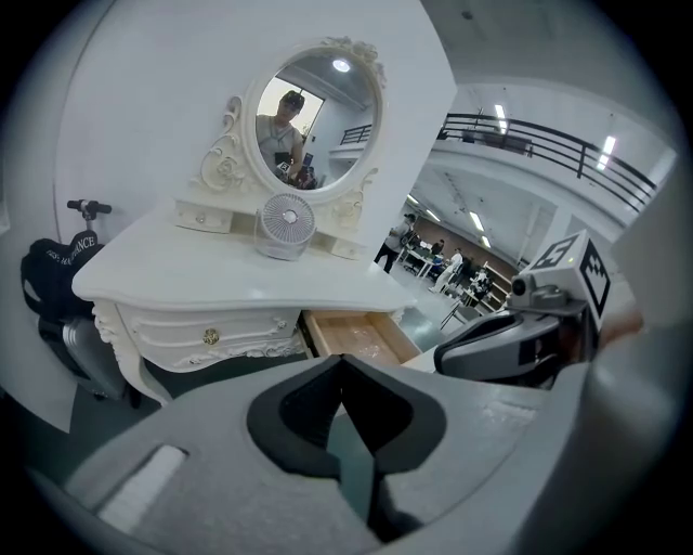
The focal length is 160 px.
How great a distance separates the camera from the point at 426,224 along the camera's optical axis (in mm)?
4998

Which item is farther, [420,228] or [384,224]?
[420,228]

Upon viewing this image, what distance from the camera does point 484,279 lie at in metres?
4.221

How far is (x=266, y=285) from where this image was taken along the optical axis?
0.334m

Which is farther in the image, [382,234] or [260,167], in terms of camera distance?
[382,234]

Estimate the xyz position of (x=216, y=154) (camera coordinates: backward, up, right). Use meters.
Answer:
(-0.359, 0.377, -0.396)

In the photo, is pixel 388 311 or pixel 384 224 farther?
pixel 384 224

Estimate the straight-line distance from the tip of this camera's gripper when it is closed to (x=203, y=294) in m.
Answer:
0.281

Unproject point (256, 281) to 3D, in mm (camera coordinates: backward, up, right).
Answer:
(-329, -12, -190)

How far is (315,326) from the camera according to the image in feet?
1.234

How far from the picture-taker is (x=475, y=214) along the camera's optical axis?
11.231ft

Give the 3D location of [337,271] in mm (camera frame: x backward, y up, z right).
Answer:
(-557, 15, -23)

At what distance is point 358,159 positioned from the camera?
0.618 m

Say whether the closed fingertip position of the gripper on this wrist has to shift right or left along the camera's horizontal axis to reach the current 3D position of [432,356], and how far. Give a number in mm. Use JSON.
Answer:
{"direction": "right", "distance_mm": 253}

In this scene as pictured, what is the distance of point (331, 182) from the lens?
625mm

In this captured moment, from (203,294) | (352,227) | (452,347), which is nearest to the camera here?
(452,347)

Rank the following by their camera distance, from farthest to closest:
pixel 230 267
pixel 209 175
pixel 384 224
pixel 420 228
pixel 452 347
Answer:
pixel 420 228 → pixel 384 224 → pixel 209 175 → pixel 230 267 → pixel 452 347

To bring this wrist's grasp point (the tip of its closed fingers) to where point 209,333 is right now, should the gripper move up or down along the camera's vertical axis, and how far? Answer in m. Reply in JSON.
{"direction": "down", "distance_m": 0.062}

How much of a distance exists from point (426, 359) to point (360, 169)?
2.413ft

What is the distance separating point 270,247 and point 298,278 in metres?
0.116

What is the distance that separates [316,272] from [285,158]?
1.422 ft

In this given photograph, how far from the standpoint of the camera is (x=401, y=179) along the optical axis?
78.2cm

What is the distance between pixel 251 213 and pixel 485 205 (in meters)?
4.584

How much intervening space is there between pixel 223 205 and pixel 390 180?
2.413 feet

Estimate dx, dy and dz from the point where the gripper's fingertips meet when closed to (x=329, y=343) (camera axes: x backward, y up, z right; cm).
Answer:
(-34.4, -14.2, -4.9)

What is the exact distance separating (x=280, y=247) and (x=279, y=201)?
0.125 meters

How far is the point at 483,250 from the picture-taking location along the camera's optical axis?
422.9 centimetres
